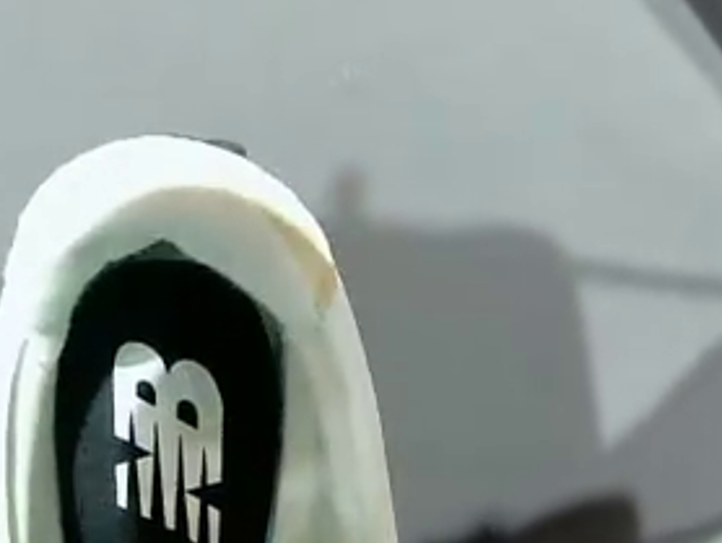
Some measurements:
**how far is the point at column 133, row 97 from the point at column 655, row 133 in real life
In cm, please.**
24.5cm

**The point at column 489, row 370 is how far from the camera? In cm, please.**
20.3cm

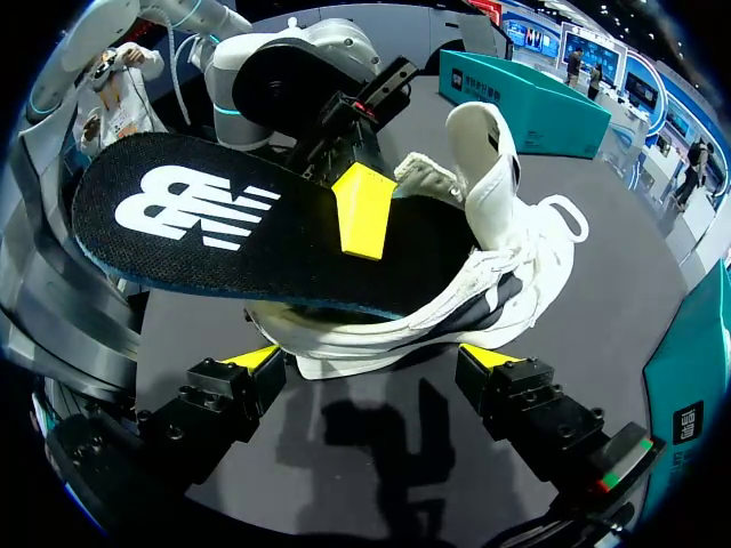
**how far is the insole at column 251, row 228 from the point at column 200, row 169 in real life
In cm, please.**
3.1cm

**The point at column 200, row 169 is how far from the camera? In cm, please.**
6.7cm

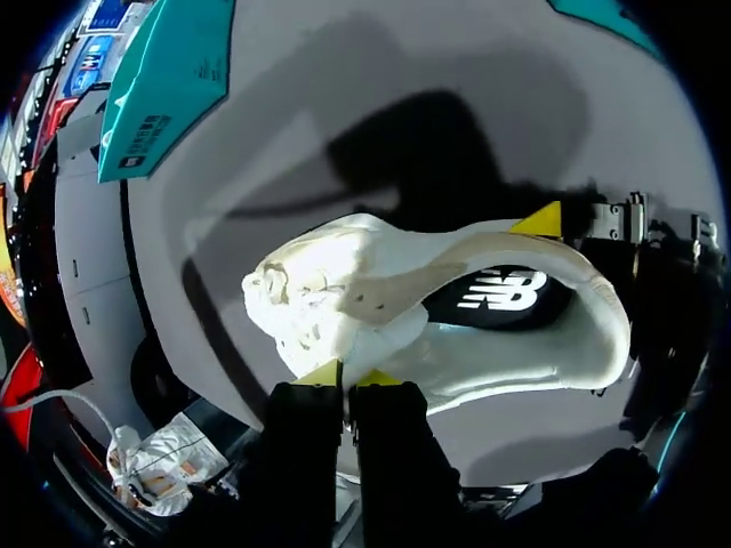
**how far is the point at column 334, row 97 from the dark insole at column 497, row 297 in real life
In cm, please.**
21.2cm

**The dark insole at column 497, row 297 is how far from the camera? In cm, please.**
13.4cm

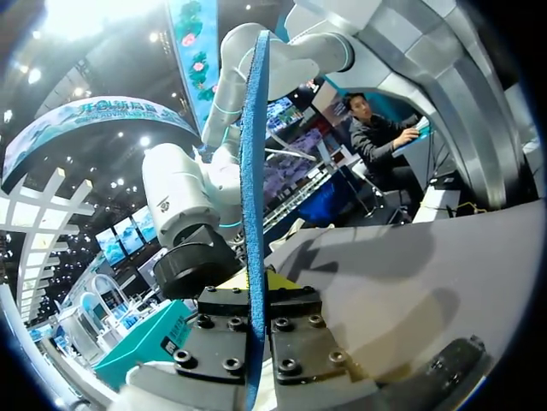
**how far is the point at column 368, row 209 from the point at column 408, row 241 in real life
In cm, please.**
232.3cm

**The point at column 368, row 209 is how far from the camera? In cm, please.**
225.9cm

